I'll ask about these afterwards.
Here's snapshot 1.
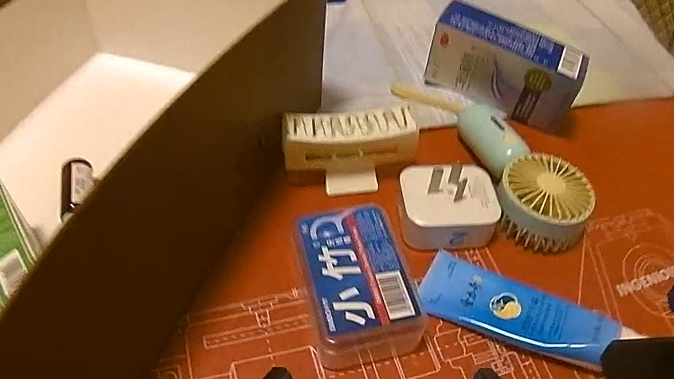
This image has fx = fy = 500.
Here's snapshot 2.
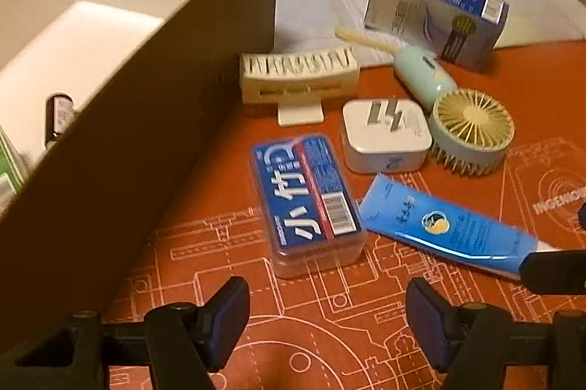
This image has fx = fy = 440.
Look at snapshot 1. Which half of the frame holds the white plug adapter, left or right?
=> right
